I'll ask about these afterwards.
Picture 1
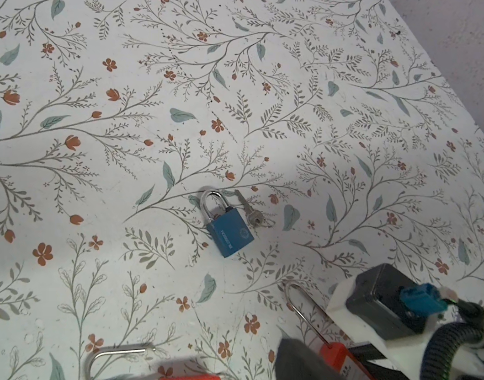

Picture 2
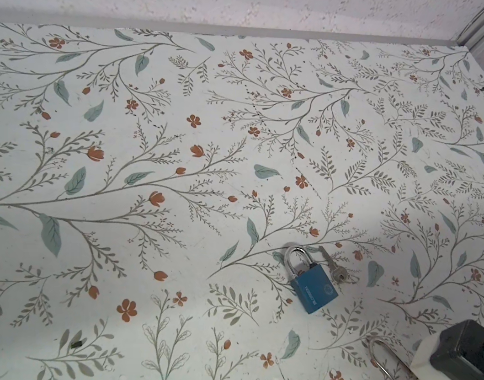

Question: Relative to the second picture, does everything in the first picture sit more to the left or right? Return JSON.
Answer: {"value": "left"}

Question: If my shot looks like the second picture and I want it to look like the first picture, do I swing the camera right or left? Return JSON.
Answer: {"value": "right"}

